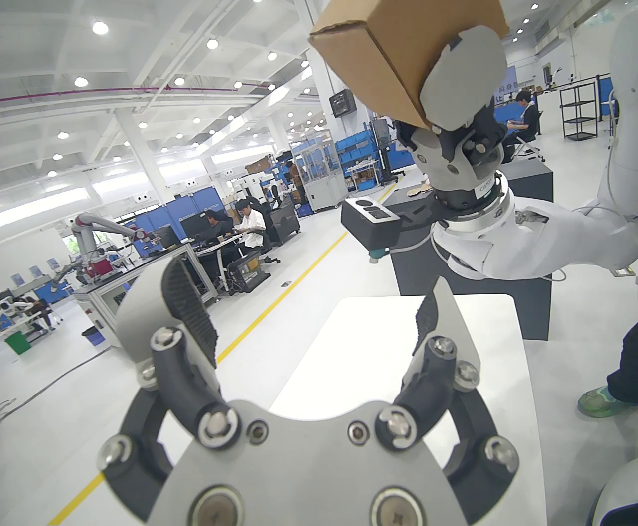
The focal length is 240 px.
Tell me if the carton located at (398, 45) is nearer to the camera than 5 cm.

Nope.

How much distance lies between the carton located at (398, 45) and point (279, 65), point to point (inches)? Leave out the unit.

287.6

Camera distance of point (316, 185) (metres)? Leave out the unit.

5.668

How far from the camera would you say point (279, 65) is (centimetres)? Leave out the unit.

558.6

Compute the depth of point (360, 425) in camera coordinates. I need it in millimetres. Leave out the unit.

60

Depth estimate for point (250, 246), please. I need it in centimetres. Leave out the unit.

350.1

